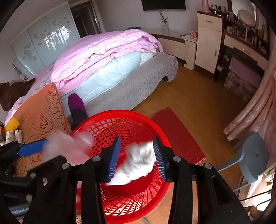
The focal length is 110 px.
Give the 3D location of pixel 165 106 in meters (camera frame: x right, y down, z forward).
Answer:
(0.238, -0.055, 0.885)

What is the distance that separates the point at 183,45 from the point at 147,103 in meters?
0.882

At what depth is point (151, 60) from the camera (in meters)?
0.830

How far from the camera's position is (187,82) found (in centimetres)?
102.5

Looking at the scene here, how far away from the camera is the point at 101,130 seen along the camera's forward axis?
0.221m

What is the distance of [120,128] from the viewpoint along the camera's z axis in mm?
224

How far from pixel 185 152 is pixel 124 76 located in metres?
0.660

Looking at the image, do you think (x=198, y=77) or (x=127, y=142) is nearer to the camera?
(x=127, y=142)

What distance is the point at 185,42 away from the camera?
38.12 inches

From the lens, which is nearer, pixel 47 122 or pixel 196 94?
pixel 47 122

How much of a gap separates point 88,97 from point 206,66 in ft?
4.160

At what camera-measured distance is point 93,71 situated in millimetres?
623

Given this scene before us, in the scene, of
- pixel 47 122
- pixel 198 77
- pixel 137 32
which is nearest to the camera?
pixel 47 122

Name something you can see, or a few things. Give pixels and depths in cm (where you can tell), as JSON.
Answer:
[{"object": "orange cushion", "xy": [41, 113]}, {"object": "bed", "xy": [138, 82], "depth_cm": 77.4}, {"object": "flat red mat", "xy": [179, 134], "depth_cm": 34.2}, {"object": "grey-blue plastic stool", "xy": [255, 154]}]

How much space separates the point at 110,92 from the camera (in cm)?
72.3

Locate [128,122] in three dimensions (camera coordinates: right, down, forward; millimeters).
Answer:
(-16, 17, 209)

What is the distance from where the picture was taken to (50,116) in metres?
0.228

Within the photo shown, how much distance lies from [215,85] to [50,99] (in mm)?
1400
